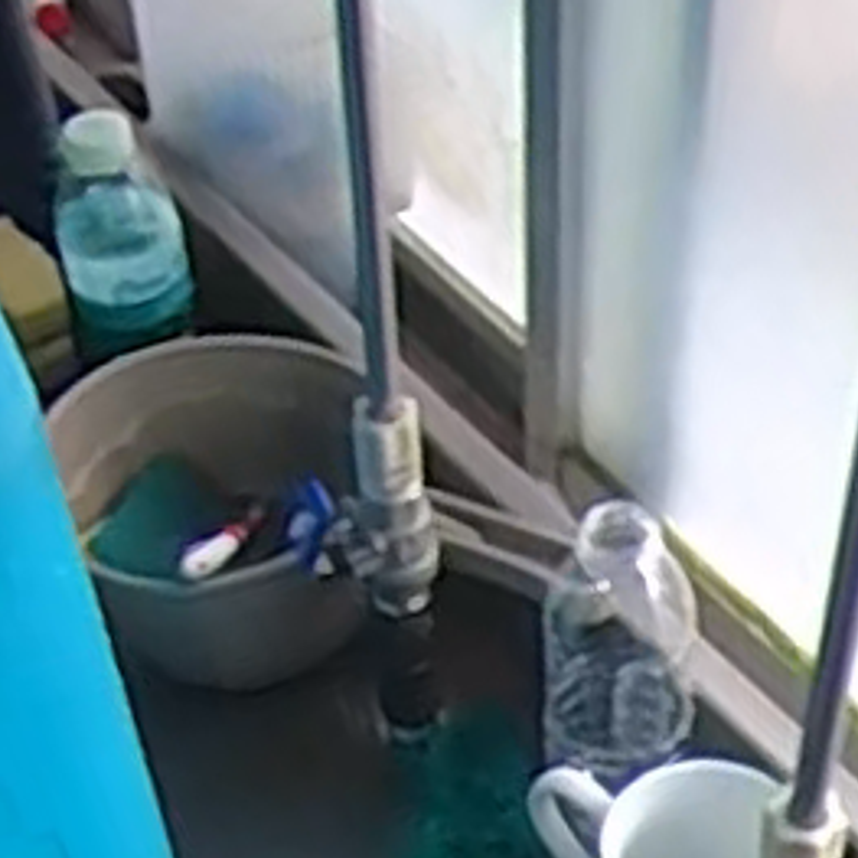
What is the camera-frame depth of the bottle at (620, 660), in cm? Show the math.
Opposite edges: (620, 498), (619, 787)
True size across the view ≈ 11.4 cm
Size in pixels = √((620 - 619)² + (787 - 498)²) = 289 px
Focal length ≈ 1890 px
Distance = focal length · true size / size in pixels = 1890 · 11.4 / 289 = 74.6 cm
